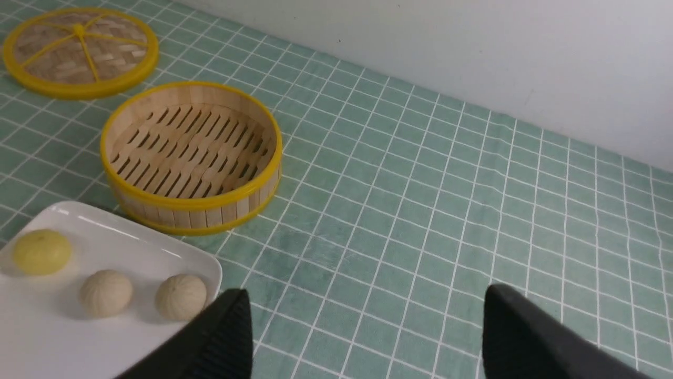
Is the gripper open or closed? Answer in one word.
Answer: Open
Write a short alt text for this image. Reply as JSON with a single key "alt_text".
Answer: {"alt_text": "A round steamer basket, its lid and a white tray holding three rounded objects on a green checked surface, with dark gripper fingers at the bottom edge"}
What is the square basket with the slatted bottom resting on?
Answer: The basket is round, not square; it's on a green checked surface.
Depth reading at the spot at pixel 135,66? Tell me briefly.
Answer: 751 mm.
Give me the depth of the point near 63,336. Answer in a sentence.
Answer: The point near 63,336 sits about 495 mm away.
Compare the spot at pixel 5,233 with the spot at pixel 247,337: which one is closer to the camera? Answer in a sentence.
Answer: The spot at pixel 247,337 is in front.
